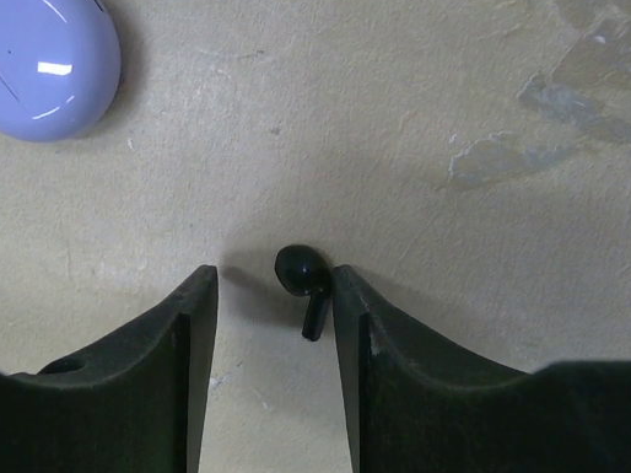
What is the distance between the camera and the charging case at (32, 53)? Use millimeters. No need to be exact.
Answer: approx. 127 mm
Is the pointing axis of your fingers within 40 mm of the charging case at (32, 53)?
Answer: no
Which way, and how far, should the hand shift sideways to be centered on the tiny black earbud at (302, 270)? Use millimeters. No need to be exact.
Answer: right: 8 mm
